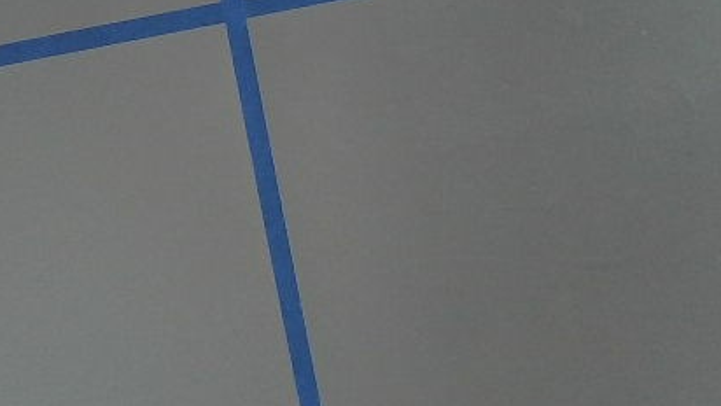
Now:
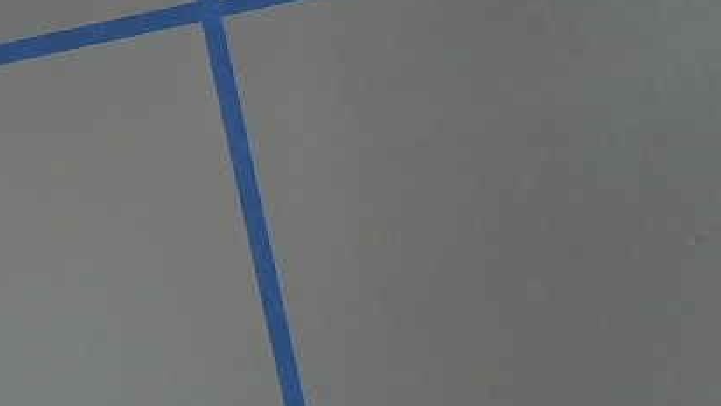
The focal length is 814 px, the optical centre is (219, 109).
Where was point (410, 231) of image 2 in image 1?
[434, 242]
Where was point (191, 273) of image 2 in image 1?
[209, 280]
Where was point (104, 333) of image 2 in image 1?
[118, 339]
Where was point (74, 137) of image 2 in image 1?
[91, 138]
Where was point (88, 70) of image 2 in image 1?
[107, 70]
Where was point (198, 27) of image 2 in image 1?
[222, 27]
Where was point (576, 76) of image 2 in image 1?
[608, 86]
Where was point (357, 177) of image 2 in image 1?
[381, 185]
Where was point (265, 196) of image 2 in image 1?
[286, 203]
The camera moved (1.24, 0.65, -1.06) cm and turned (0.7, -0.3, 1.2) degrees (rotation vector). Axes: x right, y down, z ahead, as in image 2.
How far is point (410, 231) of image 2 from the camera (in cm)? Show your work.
Same point in image 1: (434, 242)
Lens distortion: small
Without the rotation = (434, 242) rotated by (-0.7, 0.3, -1.2) degrees = (442, 248)
Shift in x = 442 - 410 = 32 px
Pixels from centre = 442 - 219 = 223 px
Depth = (focal length * move right - pixels from centre * move ahead) / shift = (814 * 1.24 - 223 * (-1.06)) / 32 = (1009.36 - (-236.38)) / 32 = 1245.74 / 32 = 38.9 cm
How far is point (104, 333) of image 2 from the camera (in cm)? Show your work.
Same point in image 1: (118, 339)
Lens distortion: small
Without the rotation = (118, 339) rotated by (-0.7, 0.3, -1.2) degrees = (127, 352)
Shift in x = 127 - 104 = 23 px
Pixels from centre = 127 - 219 = -92 px
Depth = (focal length * move right - pixels from centre * move ahead) / shift = (814 * 1.24 - (-92) * (-1.06)) / 23 = (1009.36 - 97.52) / 23 = 911.84 / 23 = 39.6 cm
